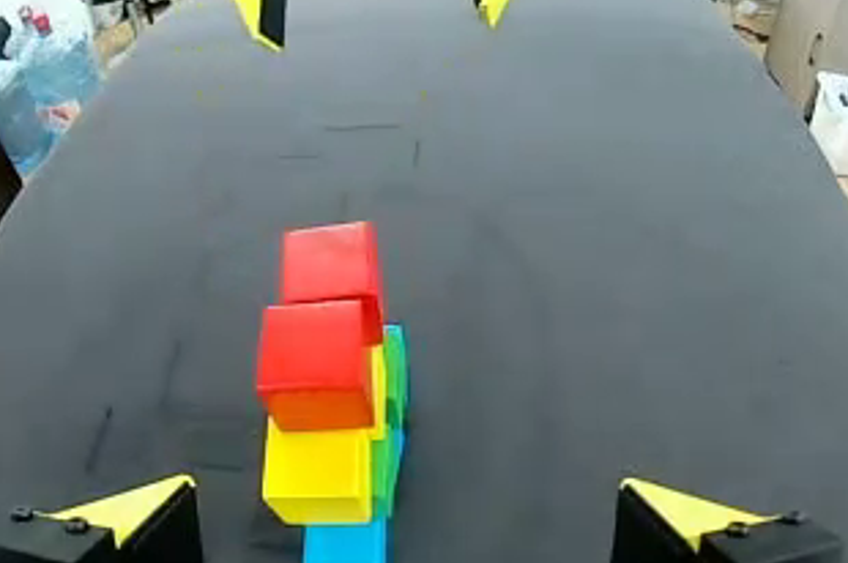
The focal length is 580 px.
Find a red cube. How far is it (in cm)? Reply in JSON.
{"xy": [313, 359], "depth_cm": 16.1}
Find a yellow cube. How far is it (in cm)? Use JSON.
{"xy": [313, 471], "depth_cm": 16.7}
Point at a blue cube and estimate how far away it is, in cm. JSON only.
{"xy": [343, 553], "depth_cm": 20.5}
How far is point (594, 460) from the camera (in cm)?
25.2
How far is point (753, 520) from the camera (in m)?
0.076
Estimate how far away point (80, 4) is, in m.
2.035
